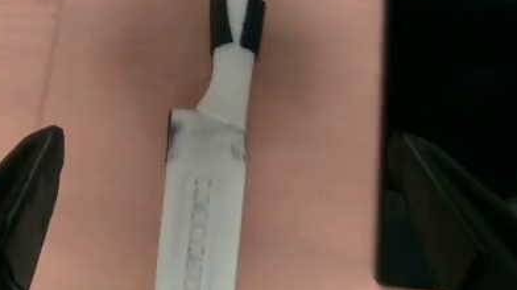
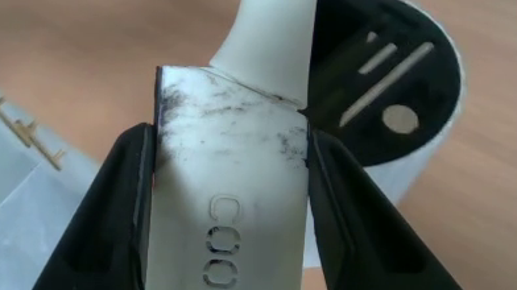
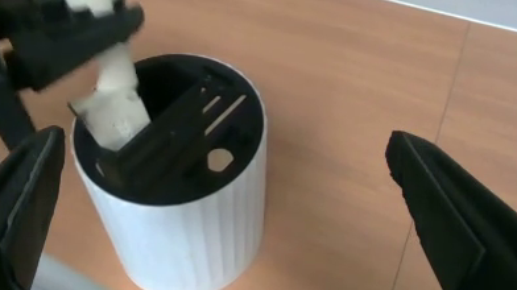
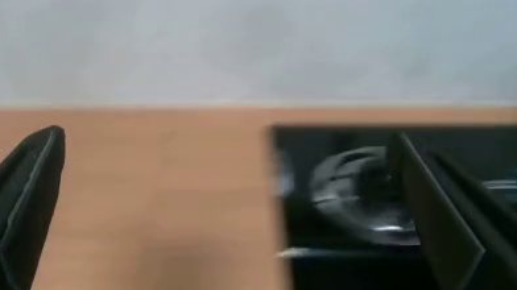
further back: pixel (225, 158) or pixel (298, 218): pixel (225, 158)
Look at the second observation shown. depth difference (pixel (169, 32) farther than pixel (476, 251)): 15.4cm
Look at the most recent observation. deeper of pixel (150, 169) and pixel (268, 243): pixel (150, 169)
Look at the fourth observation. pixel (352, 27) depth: 75.8cm
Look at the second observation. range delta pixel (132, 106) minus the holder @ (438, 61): 22.5cm
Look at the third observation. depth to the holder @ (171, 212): 29.6cm
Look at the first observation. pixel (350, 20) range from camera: 25.4cm
